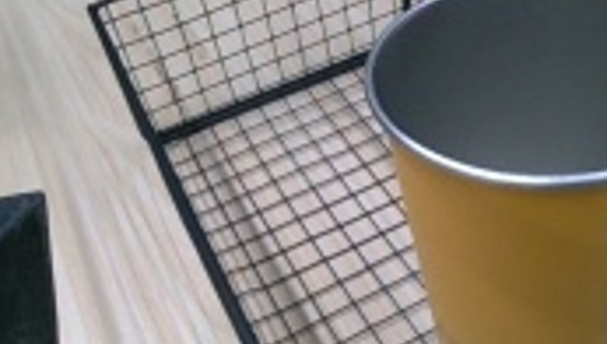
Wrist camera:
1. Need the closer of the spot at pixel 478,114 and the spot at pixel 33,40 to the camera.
the spot at pixel 478,114
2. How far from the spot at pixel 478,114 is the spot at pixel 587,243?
~7.8cm
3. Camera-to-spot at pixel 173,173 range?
~22.8cm
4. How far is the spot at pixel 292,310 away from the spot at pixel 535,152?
~10.5cm
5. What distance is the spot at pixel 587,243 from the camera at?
~16.5cm
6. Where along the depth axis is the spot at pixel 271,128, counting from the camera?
~36.1cm
